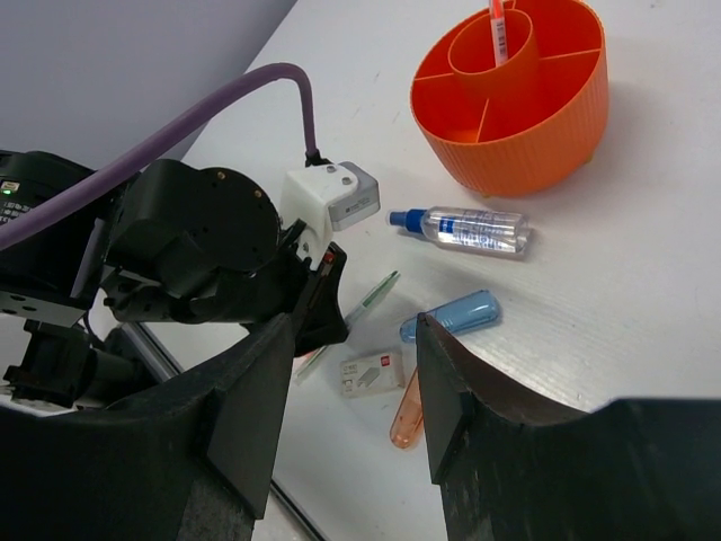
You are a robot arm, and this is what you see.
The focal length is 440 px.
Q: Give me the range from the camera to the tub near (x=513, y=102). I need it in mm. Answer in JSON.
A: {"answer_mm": 333}
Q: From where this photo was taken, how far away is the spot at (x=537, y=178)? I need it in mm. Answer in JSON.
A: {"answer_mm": 348}
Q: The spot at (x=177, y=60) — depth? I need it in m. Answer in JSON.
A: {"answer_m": 0.717}
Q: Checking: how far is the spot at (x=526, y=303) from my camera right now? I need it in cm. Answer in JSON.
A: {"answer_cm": 34.8}
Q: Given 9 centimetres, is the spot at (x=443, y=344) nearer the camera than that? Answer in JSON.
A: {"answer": false}
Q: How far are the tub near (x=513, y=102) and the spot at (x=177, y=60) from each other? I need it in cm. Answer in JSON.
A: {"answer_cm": 61.1}
